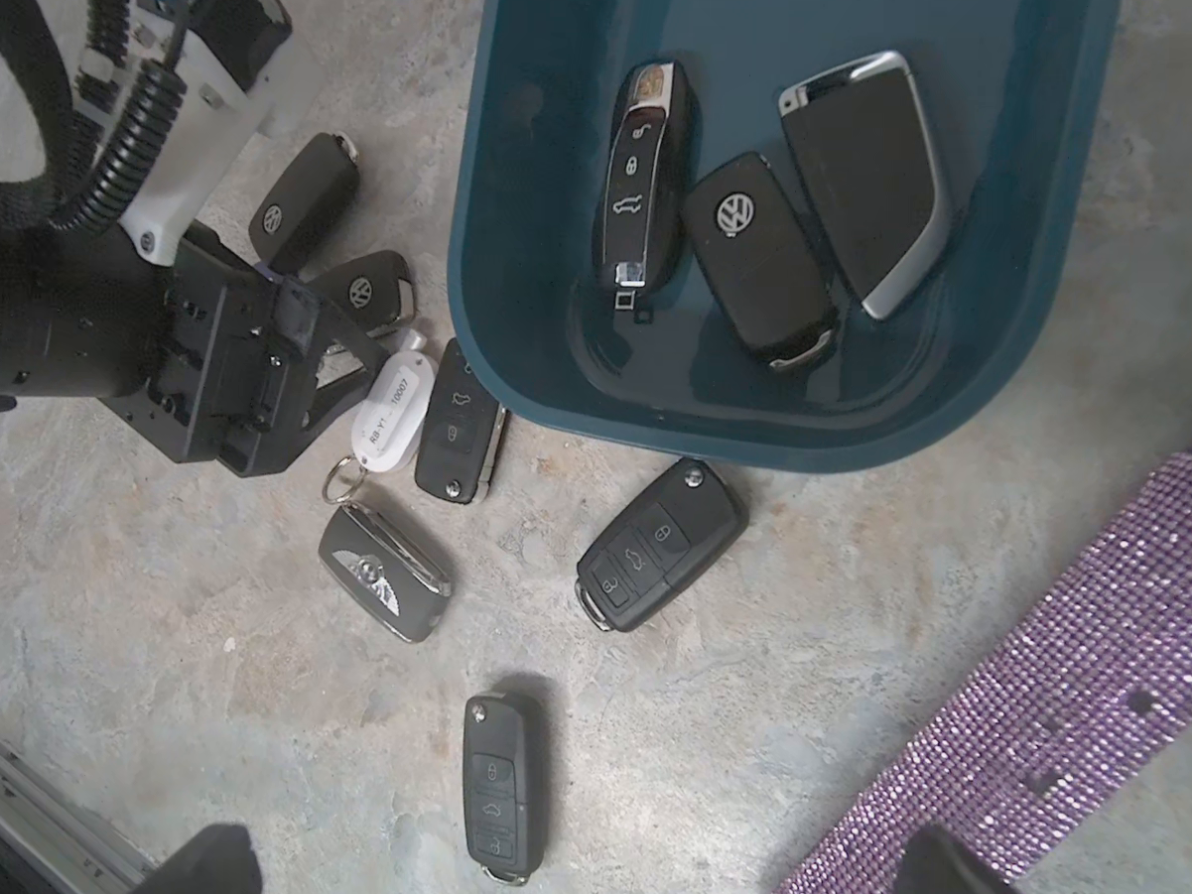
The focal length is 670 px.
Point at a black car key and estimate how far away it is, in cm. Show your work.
Pixel: (687, 518)
Edge pixels: (589, 615), (722, 481)
Size in the image = √((722 - 589)² + (615 - 481)²) = 189 px
Physical size ≈ 7.0 cm
Distance = focal length · physical size / size in the image = 670 · 7.0 / 189 = 24.8 cm
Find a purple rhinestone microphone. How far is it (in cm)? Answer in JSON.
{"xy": [1090, 692], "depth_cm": 16.4}
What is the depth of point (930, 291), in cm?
21.9
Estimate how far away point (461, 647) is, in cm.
29.4
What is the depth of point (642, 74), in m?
0.25
